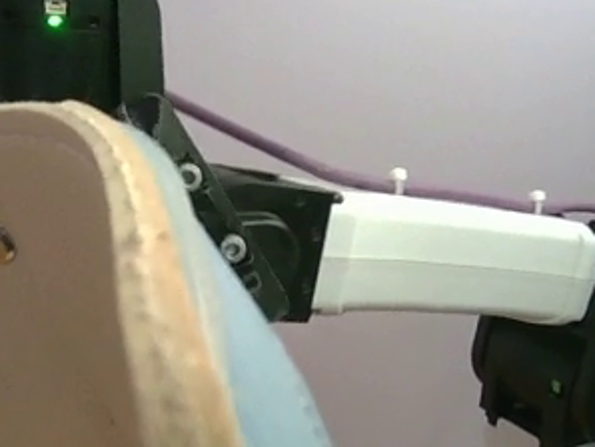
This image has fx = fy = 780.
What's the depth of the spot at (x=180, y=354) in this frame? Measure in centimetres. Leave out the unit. 8.6
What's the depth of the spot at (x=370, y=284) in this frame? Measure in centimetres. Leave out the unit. 35.1
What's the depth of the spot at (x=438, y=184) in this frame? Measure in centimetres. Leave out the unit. 78.1
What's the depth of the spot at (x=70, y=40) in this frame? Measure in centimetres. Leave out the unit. 26.5
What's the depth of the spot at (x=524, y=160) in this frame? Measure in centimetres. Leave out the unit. 77.0
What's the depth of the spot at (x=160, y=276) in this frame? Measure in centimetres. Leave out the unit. 9.1
